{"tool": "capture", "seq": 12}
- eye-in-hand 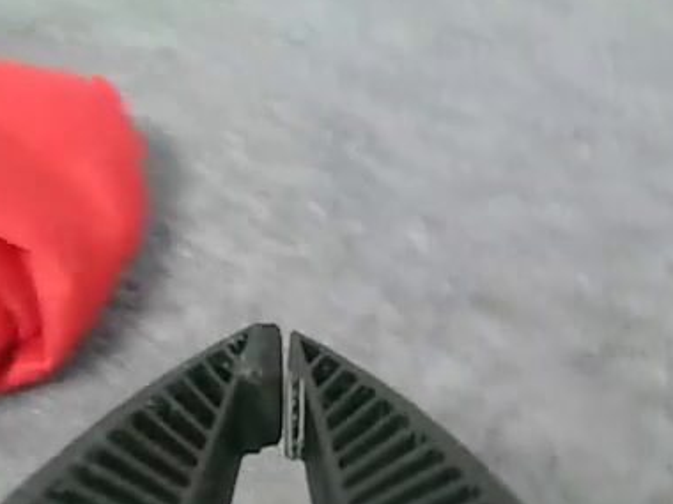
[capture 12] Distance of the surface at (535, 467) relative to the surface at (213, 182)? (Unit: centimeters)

14.7

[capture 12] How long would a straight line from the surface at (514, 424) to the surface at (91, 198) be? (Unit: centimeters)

14.7

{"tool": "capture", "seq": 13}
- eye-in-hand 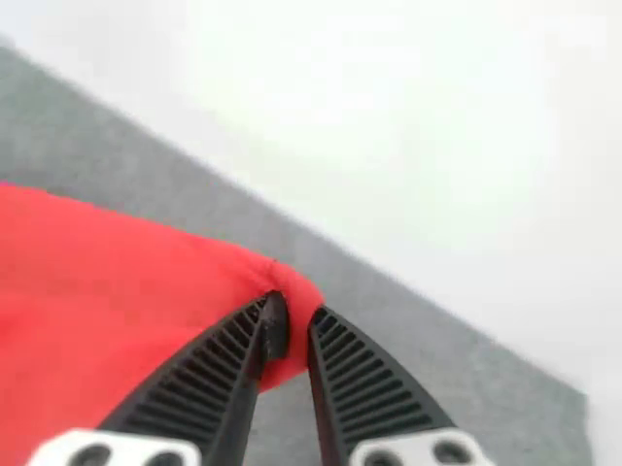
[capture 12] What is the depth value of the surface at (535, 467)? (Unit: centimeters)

24.3

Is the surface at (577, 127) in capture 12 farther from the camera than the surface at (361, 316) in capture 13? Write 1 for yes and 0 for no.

0

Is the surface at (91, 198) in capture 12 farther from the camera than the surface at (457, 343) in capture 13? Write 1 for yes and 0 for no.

0

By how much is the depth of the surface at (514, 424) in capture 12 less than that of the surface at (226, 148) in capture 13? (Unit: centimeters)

16.7

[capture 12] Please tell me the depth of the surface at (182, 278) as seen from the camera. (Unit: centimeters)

26.6

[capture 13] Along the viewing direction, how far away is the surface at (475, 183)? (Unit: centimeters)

38.4

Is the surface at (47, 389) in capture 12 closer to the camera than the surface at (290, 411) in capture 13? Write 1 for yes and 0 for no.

1

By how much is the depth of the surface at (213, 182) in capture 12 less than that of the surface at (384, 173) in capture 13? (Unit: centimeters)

10.5

